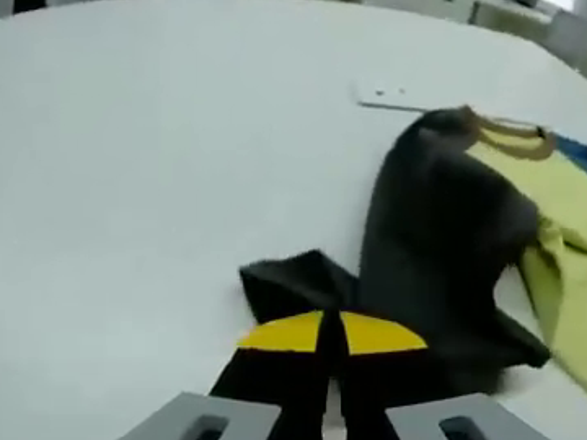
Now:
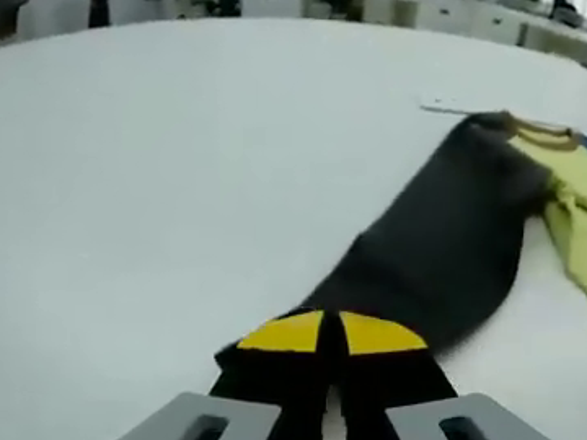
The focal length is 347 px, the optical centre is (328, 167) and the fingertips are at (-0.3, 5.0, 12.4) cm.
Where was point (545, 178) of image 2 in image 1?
[521, 205]
